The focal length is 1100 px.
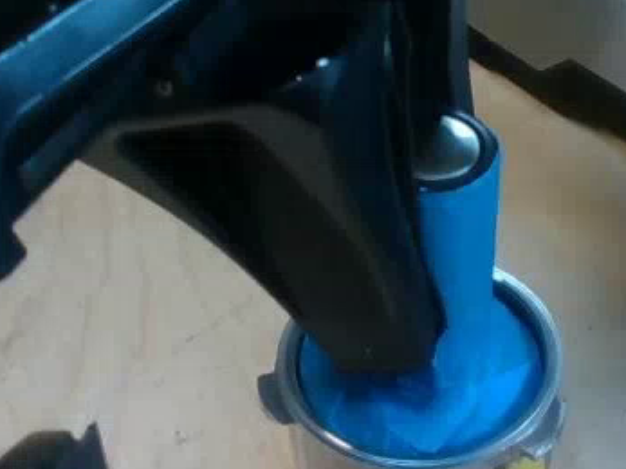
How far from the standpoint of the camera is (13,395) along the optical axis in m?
0.285

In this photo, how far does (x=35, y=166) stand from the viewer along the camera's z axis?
0.401 ft

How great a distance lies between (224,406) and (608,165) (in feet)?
0.425

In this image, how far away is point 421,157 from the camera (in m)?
0.188

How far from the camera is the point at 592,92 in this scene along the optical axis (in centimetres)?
33.5

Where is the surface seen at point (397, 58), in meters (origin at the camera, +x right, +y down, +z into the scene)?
(0.012, -0.026, 0.160)

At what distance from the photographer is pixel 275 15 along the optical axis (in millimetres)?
154

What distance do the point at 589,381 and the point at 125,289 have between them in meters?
0.127

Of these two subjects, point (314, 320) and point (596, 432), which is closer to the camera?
point (314, 320)

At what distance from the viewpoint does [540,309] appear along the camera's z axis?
0.754 ft

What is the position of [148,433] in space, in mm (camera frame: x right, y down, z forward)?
(-40, 48, 272)

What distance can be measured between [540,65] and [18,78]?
0.732ft

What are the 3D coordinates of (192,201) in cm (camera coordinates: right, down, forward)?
(-1.9, -0.5, 17.4)

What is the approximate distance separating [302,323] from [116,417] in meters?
0.095

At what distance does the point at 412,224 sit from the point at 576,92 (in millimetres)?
174

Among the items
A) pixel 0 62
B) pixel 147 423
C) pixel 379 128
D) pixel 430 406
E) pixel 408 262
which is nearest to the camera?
pixel 0 62

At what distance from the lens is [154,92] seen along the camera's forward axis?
14.7 centimetres

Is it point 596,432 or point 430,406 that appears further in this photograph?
point 596,432

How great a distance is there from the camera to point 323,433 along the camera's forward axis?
21.4 cm

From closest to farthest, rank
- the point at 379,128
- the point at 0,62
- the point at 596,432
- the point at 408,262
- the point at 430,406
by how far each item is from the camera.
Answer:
the point at 0,62 → the point at 379,128 → the point at 408,262 → the point at 430,406 → the point at 596,432

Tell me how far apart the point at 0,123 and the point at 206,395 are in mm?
168

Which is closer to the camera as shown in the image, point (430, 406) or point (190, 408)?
point (430, 406)

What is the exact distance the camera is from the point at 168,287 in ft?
0.997
